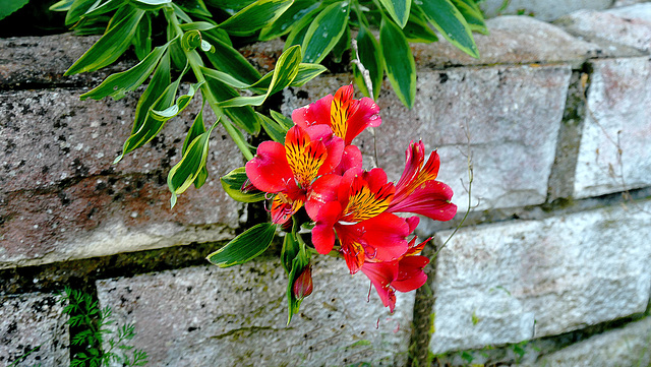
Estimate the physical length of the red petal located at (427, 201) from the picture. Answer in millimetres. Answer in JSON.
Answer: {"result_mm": 42}
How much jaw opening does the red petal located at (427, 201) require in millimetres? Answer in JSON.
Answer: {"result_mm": 22}
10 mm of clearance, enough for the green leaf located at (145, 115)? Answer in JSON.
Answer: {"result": false}
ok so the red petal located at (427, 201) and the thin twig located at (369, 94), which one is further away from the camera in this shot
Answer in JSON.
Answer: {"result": "thin twig"}
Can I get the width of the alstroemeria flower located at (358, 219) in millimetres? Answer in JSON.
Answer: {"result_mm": 64}
